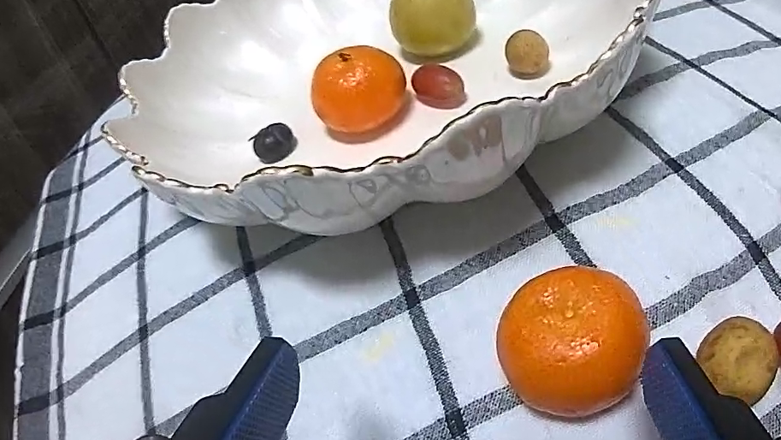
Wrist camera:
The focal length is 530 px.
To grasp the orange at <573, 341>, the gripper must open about 4.3 cm.
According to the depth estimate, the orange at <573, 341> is 13.4 cm from the camera.
